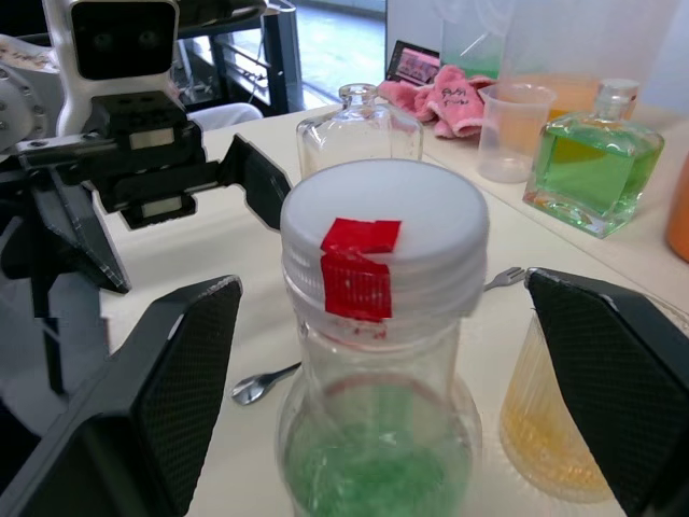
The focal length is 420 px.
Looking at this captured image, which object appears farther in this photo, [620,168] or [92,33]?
[620,168]

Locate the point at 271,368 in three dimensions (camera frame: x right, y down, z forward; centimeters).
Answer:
(-4.8, 7.4, 27.5)

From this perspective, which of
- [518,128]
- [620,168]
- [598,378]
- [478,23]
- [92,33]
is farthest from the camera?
[478,23]

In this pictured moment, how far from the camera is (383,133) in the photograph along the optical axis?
0.319 metres

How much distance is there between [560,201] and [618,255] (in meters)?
0.073

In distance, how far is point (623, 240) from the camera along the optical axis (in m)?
0.385

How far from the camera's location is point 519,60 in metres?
0.504

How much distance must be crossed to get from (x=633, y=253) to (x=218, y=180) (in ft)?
1.162

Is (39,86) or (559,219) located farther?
(559,219)

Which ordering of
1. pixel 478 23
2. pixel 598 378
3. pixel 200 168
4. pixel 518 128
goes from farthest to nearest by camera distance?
pixel 478 23 > pixel 518 128 > pixel 200 168 > pixel 598 378

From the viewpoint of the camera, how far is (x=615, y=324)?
0.070 meters

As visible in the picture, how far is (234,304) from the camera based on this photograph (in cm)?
9.0

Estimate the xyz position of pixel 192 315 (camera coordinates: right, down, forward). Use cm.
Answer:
(-2.6, 1.0, 7.2)

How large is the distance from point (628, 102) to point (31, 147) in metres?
0.416

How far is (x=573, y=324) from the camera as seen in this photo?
0.271 feet

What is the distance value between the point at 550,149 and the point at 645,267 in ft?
0.438

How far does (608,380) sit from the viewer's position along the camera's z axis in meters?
0.071

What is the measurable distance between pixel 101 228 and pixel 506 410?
0.223 meters

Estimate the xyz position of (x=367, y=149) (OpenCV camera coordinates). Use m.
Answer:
(0.017, -0.080, 0.321)

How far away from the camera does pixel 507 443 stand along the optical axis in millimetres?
229

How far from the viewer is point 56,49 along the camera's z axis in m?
0.168

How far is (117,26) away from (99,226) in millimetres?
81
